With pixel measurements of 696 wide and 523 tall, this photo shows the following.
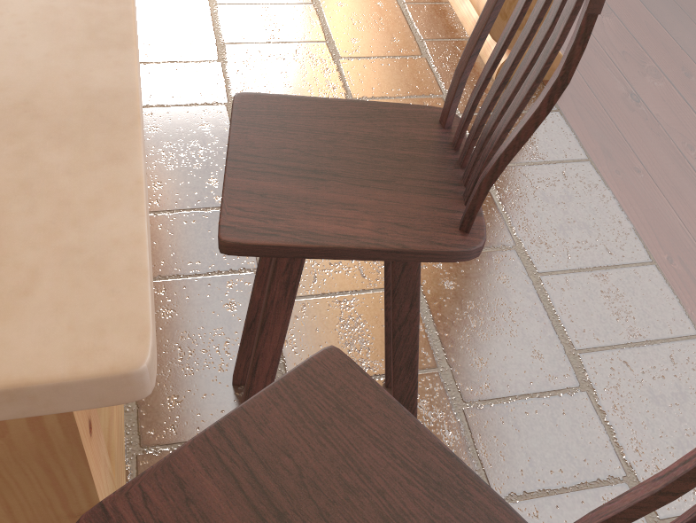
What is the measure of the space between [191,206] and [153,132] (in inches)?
15.6

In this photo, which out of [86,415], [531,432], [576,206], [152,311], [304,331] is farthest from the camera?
[576,206]

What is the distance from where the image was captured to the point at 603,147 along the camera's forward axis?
2.89 metres

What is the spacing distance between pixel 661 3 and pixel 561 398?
2.50m

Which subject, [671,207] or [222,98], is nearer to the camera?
[671,207]

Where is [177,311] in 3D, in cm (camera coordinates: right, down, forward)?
(-47, 14, 218)

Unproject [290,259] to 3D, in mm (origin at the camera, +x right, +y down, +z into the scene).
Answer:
(-96, -4, 1334)

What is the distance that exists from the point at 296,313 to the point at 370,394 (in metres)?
1.20

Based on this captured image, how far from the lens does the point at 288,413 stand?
99 cm

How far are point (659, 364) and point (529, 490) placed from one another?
23.7 inches

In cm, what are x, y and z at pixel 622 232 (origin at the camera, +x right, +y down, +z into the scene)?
(91, -10, 257)

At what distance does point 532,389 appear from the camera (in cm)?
210

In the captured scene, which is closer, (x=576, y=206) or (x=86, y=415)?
(x=86, y=415)

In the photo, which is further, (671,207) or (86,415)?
(671,207)

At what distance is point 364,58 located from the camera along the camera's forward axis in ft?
10.3

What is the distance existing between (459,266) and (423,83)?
0.97m

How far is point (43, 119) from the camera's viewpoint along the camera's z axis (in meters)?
0.71

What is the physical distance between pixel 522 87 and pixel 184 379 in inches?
48.8

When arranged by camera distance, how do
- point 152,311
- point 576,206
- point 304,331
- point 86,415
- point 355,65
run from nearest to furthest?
point 152,311, point 86,415, point 304,331, point 576,206, point 355,65

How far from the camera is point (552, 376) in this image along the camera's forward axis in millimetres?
2137

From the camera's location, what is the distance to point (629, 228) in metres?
2.59

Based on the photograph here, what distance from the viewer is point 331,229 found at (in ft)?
4.03

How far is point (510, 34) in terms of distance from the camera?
4.05 feet
